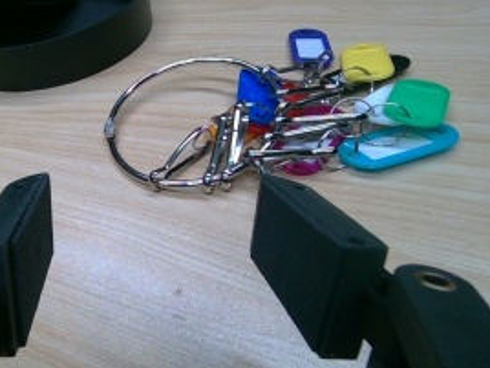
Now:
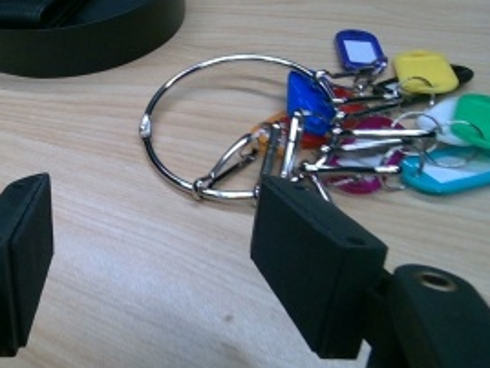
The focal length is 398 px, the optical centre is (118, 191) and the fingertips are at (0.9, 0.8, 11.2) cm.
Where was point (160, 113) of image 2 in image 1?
[125, 115]
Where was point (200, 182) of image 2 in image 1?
[155, 173]
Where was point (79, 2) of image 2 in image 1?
[56, 19]
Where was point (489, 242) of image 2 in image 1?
[416, 210]
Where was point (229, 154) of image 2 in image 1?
[182, 147]
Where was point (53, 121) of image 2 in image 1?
[28, 130]
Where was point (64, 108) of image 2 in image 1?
[38, 118]
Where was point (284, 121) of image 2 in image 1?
[231, 114]
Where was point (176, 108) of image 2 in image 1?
[139, 110]
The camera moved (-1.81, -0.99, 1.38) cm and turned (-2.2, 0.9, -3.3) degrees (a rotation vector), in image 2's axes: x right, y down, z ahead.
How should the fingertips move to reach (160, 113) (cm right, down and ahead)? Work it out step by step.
In image 1: (125, 115)
Lens distortion: small
Corrected for the turn = (125, 115) rotated by (2.2, -0.9, 3.3) degrees = (124, 99)
Disparity in x = 124 - 160 = -36 px
Pixels from centre = 124 - 118 = 6 px
Depth = (focal length · move right - pixels from centre · move ahead) / disparity = (398 · (-1.81) - 6 · 1.38) / (-36) = (-720.38 - 8.28) / (-36) = -728.66 / (-36) = 20.2 cm
Right of the camera = (x - centre x) · depth / focal length = (160 - 118) · 20.2 / 398 = 2.1 cm
Down from the camera = (y - centre y) · depth / focal length = (113 - 191) · 20.2 / 398 = -4.0 cm
Offset = (right, down, depth) - fingertips = (2.1, -4.0, 20.2) - (0.9, 0.8, 11.2) = (1.2, -4.8, 9.0) cm
Between the fingers? no
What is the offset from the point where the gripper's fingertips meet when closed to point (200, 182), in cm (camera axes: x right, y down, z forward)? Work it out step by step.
In image 1: (155, 173)
Lens distortion: small
Corrected for the turn = (155, 173) rotated by (2.2, -0.9, 3.3) degrees = (150, 160)
Disparity in x = 150 - 200 = -50 px
Pixels from centre = 150 - 118 = 32 px
Depth = (focal length · move right - pixels from centre · move ahead) / disparity = (398 · (-1.81) - 32 · 1.38) / (-50) = (-720.38 - 44.16) / (-50) = -764.54 / (-50) = 15.3 cm
Right of the camera = (x - centre x) · depth / focal length = (200 - 118) · 15.3 / 398 = 3.2 cm
Down from the camera = (y - centre y) · depth / focal length = (182 - 191) · 15.3 / 398 = -0.3 cm
Offset = (right, down, depth) - fingertips = (3.2, -0.3, 15.3) - (0.9, 0.8, 11.2) = (2.3, -1.1, 4.1) cm
Between the fingers? no
